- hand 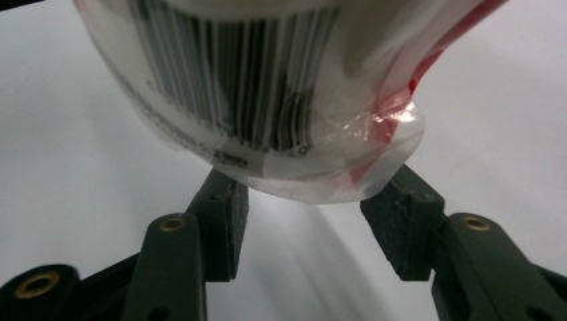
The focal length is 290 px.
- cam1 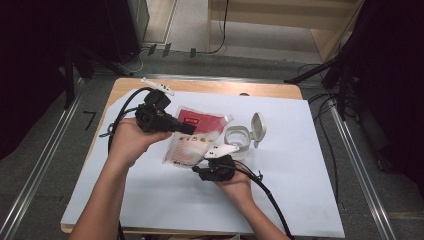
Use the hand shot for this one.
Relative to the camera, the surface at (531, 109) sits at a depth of 0.17 meters.
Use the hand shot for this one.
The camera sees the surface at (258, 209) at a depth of 0.14 meters.
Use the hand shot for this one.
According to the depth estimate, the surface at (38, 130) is 0.19 meters from the camera.
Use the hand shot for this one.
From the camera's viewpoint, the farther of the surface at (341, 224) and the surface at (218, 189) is the surface at (341, 224).
